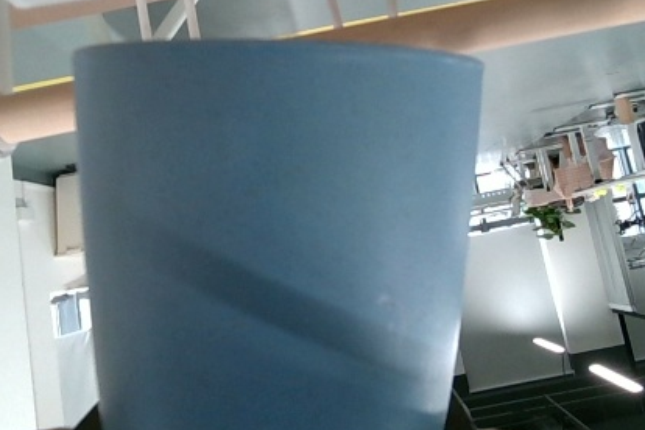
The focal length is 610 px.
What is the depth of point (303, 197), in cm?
8.4
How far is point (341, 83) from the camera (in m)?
0.081
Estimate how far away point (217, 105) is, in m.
0.081
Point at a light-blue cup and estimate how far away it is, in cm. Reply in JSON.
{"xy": [278, 189], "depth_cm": 8.3}
